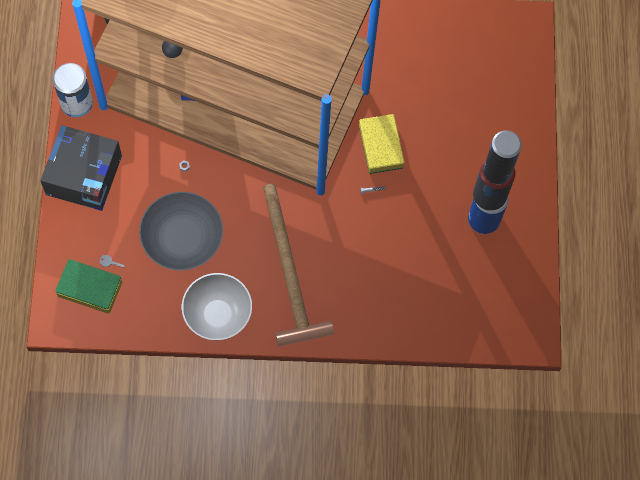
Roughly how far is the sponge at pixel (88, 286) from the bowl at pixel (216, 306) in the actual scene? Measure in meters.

0.25

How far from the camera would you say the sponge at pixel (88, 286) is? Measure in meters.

3.00

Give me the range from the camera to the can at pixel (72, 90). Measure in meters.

3.04

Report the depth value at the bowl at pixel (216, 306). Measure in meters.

3.02

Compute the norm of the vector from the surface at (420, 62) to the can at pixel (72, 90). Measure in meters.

0.72

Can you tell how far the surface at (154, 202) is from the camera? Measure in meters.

3.06

